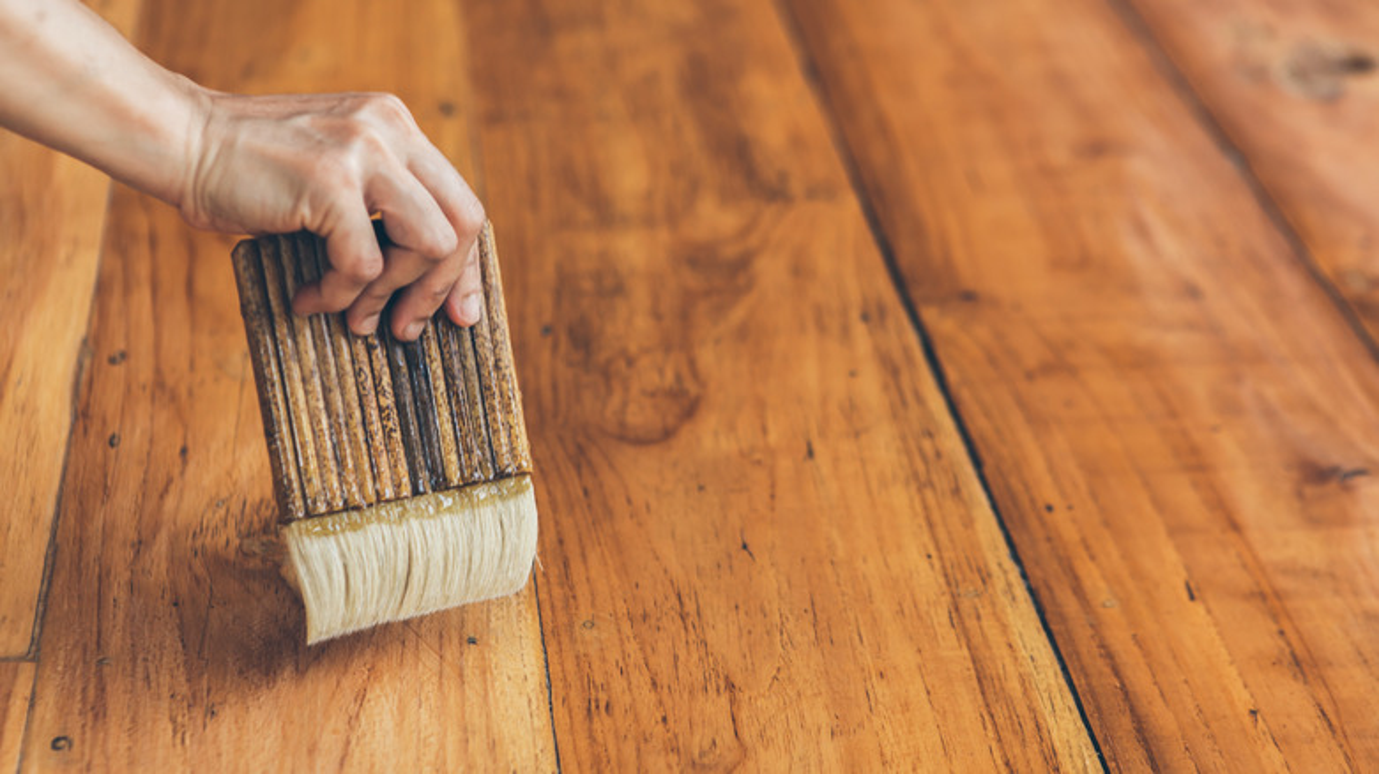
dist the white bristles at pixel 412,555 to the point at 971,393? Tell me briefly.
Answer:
Straight line: 30.0 centimeters.
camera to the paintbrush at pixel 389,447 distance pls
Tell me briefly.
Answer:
74.2 centimeters.
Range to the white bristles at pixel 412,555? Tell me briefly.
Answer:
About 74.8 centimeters from the camera.
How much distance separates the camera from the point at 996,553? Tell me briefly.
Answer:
About 82.4 centimeters from the camera.
